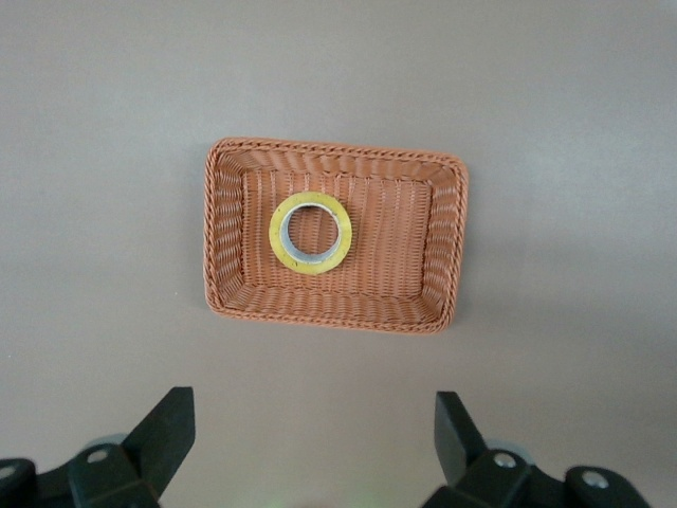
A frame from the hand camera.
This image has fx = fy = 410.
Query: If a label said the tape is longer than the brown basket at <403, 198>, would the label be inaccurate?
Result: Yes
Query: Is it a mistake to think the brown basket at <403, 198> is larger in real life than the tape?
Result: No
